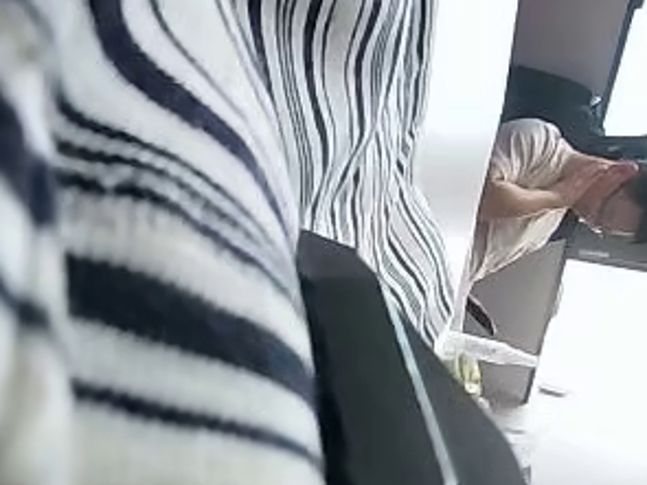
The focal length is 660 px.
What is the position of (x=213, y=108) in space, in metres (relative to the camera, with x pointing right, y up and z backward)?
(-0.011, 0.014, -0.066)

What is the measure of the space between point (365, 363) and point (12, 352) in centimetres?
3.1

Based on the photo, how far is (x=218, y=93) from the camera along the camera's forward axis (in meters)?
0.07

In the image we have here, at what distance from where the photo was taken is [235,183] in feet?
0.21

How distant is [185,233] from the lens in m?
0.06

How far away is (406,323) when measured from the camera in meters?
0.07

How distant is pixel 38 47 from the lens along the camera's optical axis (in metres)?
0.06

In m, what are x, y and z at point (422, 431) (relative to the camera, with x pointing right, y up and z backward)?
(0.008, -0.016, -0.061)

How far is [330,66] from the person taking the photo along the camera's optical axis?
0.12 meters

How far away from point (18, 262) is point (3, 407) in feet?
0.04

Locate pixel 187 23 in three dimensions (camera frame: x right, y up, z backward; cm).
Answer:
(-1.4, 2.3, -6.7)

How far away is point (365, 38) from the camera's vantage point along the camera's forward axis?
13.4 cm

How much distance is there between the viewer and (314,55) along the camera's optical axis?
0.391 ft

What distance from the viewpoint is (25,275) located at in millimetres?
54
